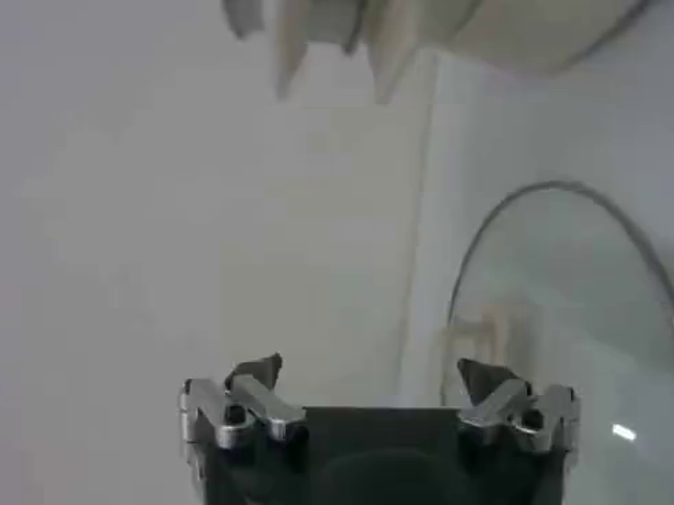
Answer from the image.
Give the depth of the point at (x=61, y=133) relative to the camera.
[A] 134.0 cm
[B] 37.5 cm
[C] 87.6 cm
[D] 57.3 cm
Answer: D
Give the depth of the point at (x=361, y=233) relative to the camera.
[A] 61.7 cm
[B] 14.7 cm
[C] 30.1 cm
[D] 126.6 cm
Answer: A
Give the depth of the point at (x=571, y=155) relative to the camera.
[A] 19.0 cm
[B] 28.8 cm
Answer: B
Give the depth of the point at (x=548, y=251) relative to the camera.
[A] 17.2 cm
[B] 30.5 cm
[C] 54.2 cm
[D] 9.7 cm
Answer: B
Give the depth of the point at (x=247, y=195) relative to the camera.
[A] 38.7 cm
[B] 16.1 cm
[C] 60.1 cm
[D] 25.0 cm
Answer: C
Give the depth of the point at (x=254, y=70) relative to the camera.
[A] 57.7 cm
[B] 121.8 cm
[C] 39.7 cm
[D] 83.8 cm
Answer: A
